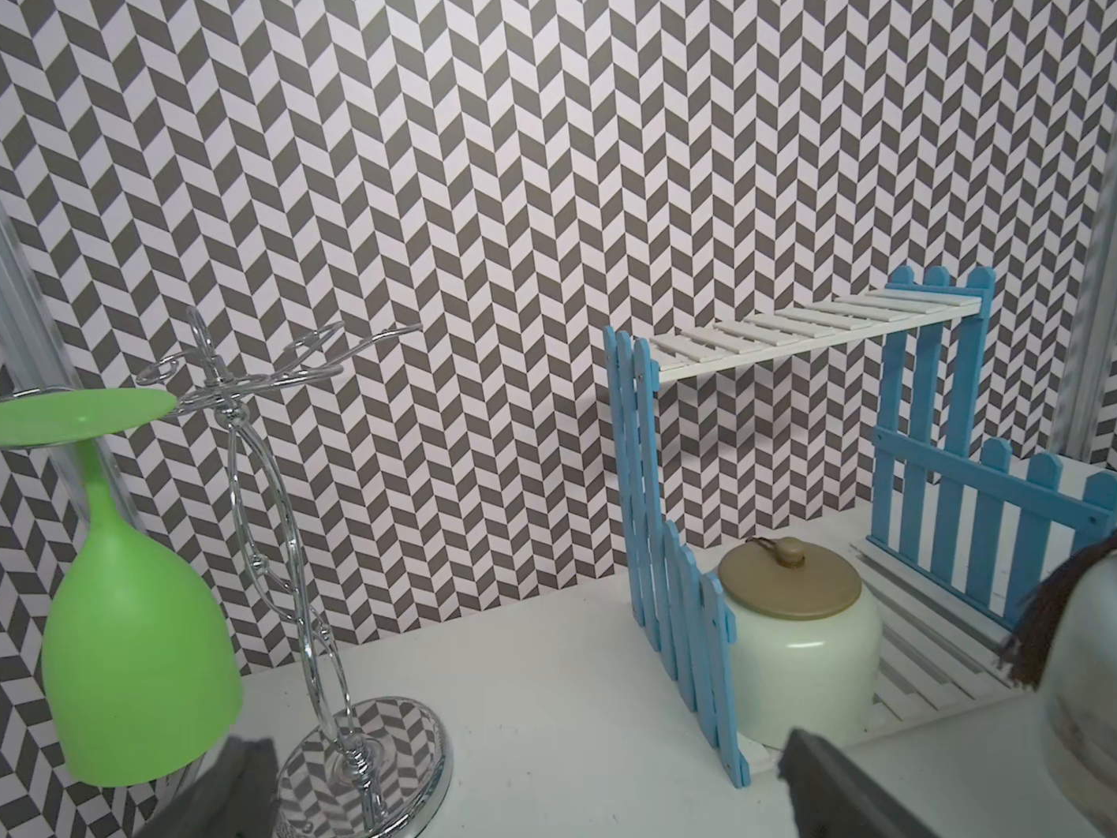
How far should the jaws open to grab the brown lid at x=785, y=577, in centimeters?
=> 5.9 cm
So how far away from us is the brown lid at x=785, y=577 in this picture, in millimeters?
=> 396 mm
